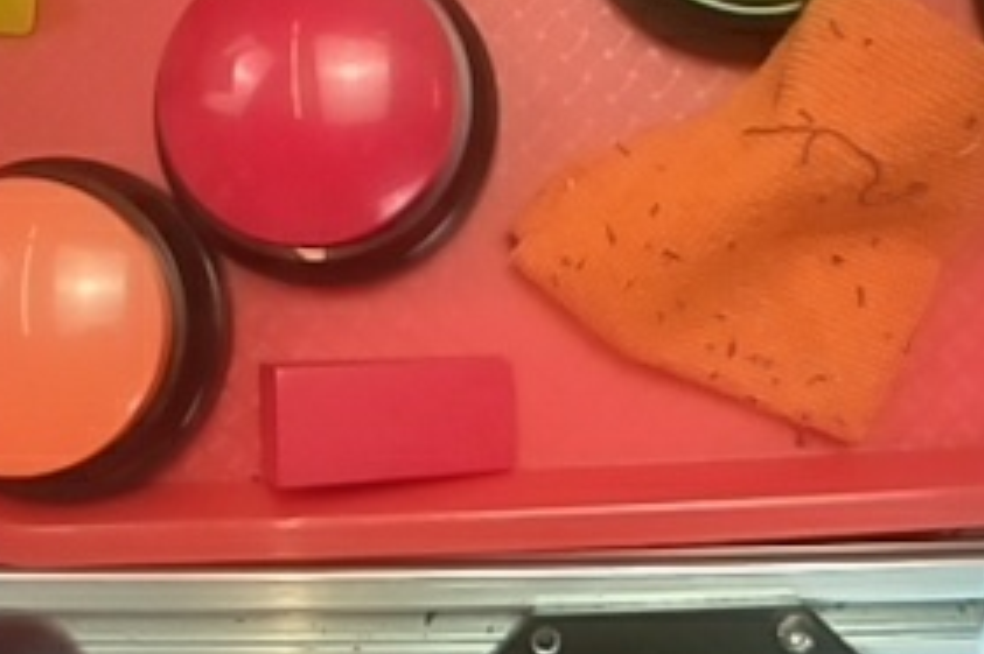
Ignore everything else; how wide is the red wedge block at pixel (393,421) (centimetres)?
Roughly 3.1 cm.
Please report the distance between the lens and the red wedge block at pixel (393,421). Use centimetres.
The camera is 28.9 cm from the red wedge block at pixel (393,421).
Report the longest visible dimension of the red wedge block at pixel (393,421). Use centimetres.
Around 6.2 cm long.
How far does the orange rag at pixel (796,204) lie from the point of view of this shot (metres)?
0.268 m.
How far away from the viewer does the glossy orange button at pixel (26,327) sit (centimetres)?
Around 26.9 cm.
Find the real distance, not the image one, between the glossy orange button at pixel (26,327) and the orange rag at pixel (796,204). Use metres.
Roughly 0.183 m in a straight line.
